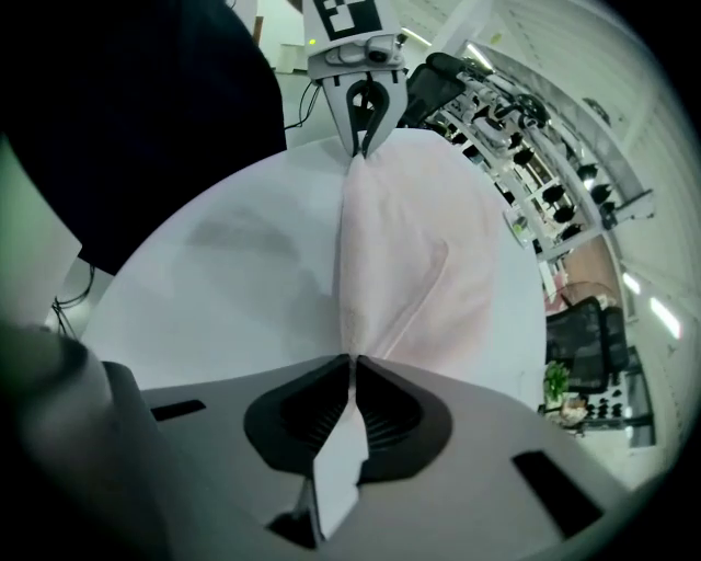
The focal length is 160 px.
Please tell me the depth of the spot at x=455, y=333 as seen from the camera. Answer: 16.4 cm
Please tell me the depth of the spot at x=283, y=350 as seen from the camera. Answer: 10.9 cm
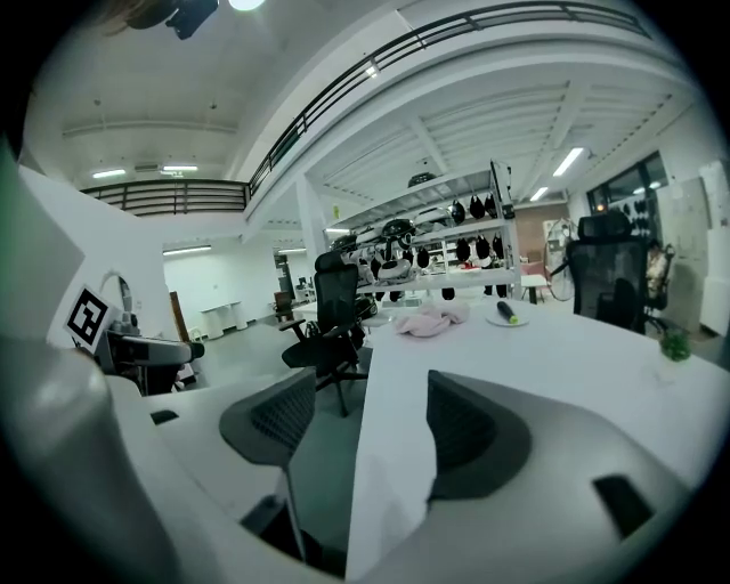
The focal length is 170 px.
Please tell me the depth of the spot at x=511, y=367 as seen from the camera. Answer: 27.3 cm
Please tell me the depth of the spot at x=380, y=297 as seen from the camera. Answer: 243.0 cm
